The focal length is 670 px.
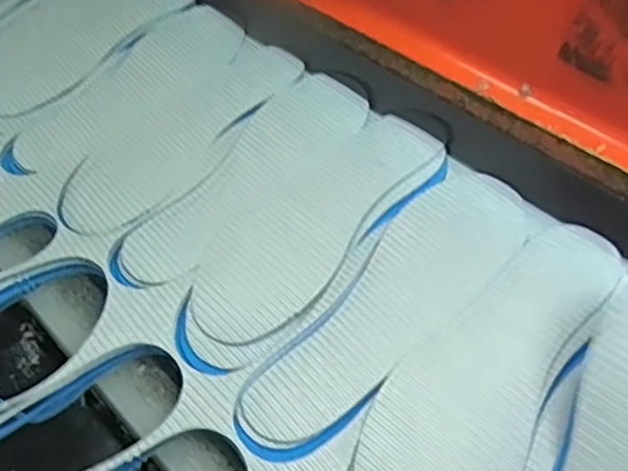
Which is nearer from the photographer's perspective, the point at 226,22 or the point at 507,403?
the point at 507,403

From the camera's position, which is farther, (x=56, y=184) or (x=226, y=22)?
(x=226, y=22)

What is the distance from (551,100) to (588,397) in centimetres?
20.3

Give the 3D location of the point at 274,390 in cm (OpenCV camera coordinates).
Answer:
(-2.6, 10.0, 42.8)

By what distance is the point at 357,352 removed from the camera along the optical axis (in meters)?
0.448

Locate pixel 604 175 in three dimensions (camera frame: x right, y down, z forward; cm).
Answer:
(18.7, -3.9, 45.9)

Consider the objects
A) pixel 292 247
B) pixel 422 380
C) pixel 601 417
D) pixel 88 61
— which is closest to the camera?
pixel 601 417

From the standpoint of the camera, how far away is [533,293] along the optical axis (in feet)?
1.533

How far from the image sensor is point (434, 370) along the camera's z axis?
43.9cm

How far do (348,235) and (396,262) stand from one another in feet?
0.133

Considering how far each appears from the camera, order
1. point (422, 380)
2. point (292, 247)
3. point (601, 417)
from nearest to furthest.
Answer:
point (601, 417)
point (422, 380)
point (292, 247)

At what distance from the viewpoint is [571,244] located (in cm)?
49.0

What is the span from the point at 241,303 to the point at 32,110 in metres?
0.297

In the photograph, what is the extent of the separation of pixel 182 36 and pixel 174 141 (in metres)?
0.149

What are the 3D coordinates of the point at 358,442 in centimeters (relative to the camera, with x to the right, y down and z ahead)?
(2.6, 12.4, 40.5)

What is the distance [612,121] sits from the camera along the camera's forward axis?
1.518 ft

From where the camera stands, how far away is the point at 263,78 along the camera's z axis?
60.8 centimetres

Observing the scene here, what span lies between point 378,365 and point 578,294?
141 millimetres

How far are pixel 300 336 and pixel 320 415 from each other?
0.055 meters

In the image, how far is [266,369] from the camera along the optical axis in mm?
435

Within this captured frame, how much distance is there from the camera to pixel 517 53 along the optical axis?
477mm

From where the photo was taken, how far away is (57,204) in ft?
1.728
